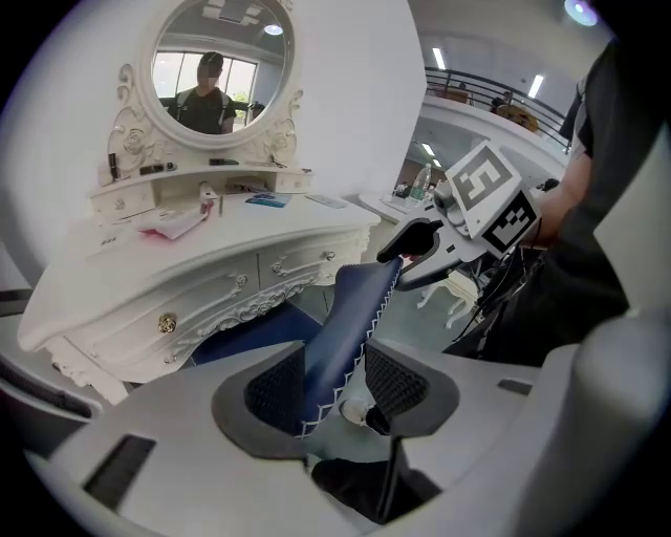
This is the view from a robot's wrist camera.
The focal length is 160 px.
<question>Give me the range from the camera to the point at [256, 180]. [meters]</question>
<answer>~0.488 m.</answer>
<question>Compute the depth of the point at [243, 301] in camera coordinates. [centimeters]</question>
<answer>~32.9 cm.</answer>
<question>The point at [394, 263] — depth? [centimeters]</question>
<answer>~21.3 cm.</answer>
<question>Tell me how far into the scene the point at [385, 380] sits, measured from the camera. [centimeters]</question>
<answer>~7.2 cm.</answer>
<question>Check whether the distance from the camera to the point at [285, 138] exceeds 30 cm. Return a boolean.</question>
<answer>True</answer>
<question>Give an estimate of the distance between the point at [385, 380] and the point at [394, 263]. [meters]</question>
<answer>~0.166 m.</answer>
